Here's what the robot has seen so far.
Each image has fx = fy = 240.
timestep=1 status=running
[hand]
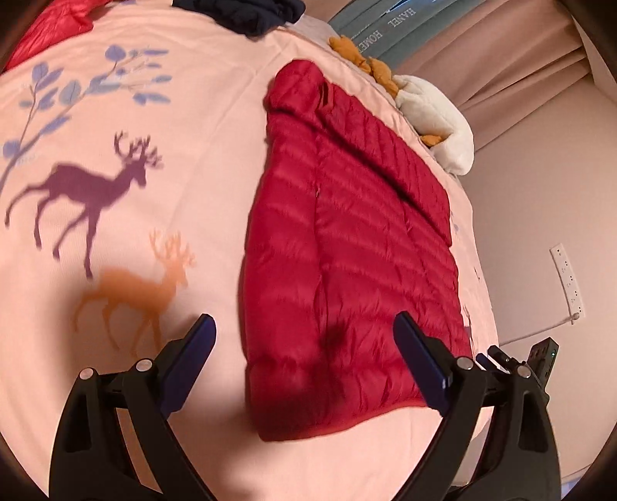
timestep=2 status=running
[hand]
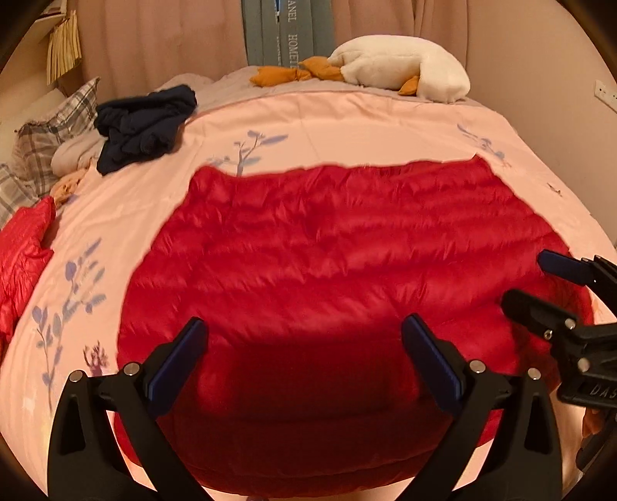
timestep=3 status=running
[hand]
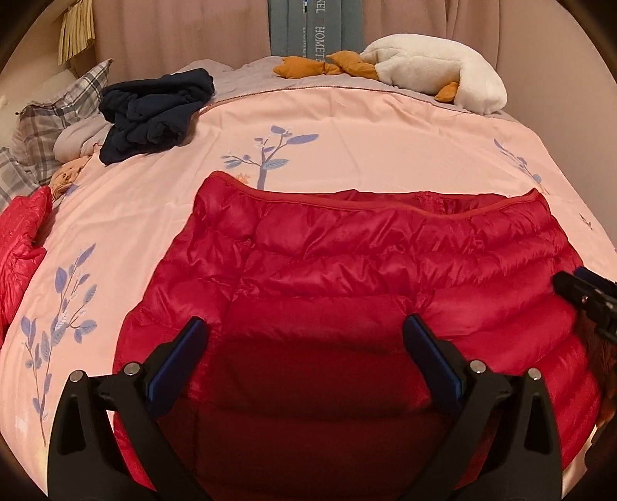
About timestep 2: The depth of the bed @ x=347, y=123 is 499 mm.
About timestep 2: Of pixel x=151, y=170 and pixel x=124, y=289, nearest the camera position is pixel x=124, y=289.
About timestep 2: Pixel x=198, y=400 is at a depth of 94 mm.
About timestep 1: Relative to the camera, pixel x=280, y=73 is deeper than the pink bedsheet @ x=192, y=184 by 130 mm.
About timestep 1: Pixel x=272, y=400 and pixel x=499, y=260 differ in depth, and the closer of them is pixel x=272, y=400.
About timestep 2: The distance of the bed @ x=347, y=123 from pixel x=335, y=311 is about 516 mm.
